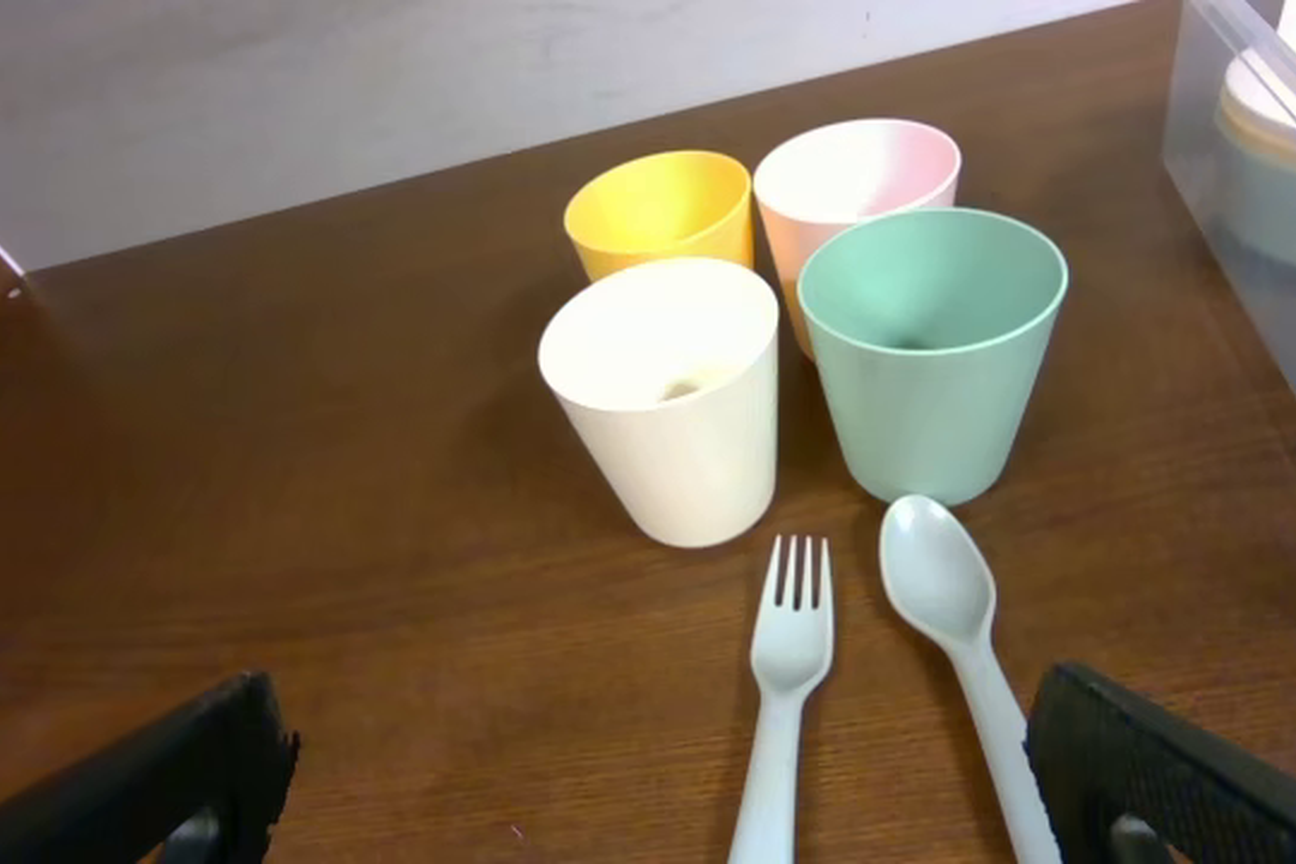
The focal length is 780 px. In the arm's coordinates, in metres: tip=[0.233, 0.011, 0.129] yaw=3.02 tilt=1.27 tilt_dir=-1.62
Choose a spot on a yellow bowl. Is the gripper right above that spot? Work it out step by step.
Yellow bowl: at (661, 207)
Going straight down, the gripper lands: below the picture
Error right in the picture ≈ -0.020 m
Error up in the picture ≈ 0.275 m
Picture right, in the arm's axes = (cos(yaw), sin(yaw)) = (cos(3.02), sin(3.02)) = (-0.993, 0.121)
Picture up, in the arm's axes = (-sin(yaw), cos(yaw)) = (-0.121, -0.993)
Move = error right * picture right + error up * picture up = -0.020 * (-0.993, 0.121) + 0.275 * (-0.121, -0.993) = (-0.013, -0.275) m
New position = tip + move = (0.233, 0.011) + (-0.013, -0.275) = (0.220, -0.264) m
Distance to move = sqrt((-0.013)^2 + (-0.275)^2) = 0.275 m
Lined up (within 0.02 m)? 0.275 >= 0.02, so no
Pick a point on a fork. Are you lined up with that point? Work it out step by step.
Fork: at (795, 620)
Going straight down, the gripper lands: below the picture
Error right in the picture ≈ 0.013 m
Error up in the picture ≈ 0.097 m
Picture right, in the arm's axes = (cos(yaw), sin(yaw)) = (cos(3.02), sin(3.02)) = (-0.993, 0.121)
Picture up, in the arm's axes = (-sin(yaw), cos(yaw)) = (-0.121, -0.993)
Move = error right * picture right + error up * picture up = 0.013 * (-0.993, 0.121) + 0.097 * (-0.121, -0.993) = (-0.025, -0.095) m
New position = tip + move = (0.233, 0.011) + (-0.025, -0.095) = (0.208, -0.084) m
Distance to move = sqrt((-0.025)^2 + (-0.095)^2) = 0.098 m
Lined up (within 0.02 m)? 0.098 >= 0.02, so no
